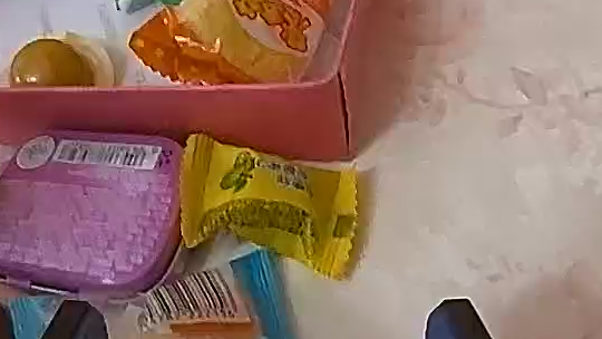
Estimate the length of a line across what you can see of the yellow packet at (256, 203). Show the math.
True size ≈ 4.4 cm
Opposite edges: (182, 187), (357, 225)
Apparent size = sqrt((357 - 182)^2 + (225 - 187)^2) = 179 px
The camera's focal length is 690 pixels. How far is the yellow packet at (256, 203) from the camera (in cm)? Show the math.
Depth = focal length * true size / apparent size = 690 * 4.4 / 179 = 17.0 cm
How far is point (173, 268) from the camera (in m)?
0.17
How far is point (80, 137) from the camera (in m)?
0.18
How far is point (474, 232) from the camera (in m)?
0.17
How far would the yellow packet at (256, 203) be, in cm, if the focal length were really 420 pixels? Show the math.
Depth = focal length * true size / apparent size = 420 * 4.4 / 179 = 10.3 cm
